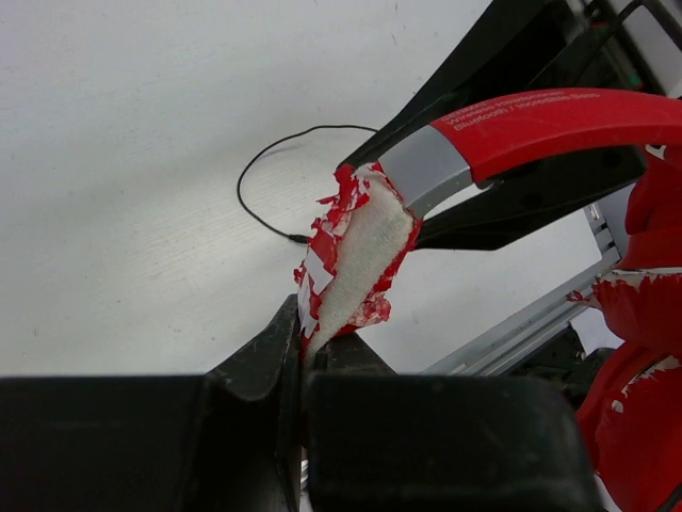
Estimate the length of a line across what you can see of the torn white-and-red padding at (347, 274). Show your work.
Real size ~ 4.1 cm
Opposite edges: (323, 344), (384, 174)
Apparent size = sqrt((384 - 323)**2 + (344 - 174)**2) = 181 px
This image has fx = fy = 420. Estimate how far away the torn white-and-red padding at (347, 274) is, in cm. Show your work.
Depth = focal length * real size / apparent size = 420 * 4.1 / 181 = 9.5 cm
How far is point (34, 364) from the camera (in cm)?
34.5
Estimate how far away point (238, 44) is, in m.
0.43
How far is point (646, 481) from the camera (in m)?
0.14
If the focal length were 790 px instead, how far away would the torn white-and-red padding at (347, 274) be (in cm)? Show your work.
Depth = focal length * real size / apparent size = 790 * 4.1 / 181 = 17.9 cm
